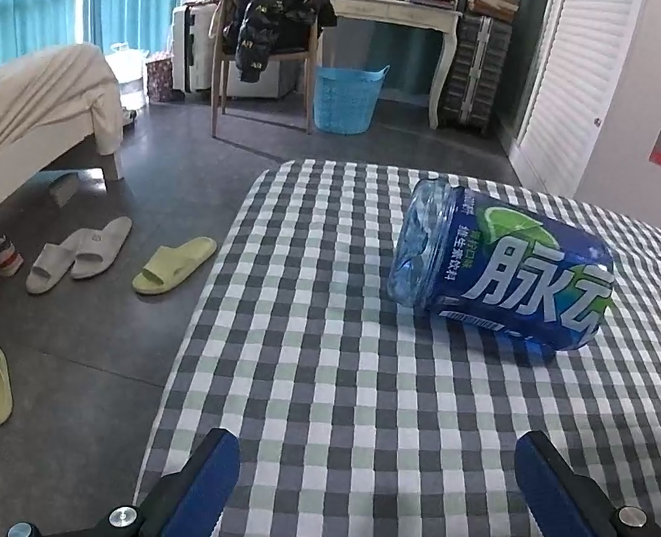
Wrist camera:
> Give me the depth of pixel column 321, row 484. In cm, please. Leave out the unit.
13.9
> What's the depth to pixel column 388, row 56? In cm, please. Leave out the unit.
231.2
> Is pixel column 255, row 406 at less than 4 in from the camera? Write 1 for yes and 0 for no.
0
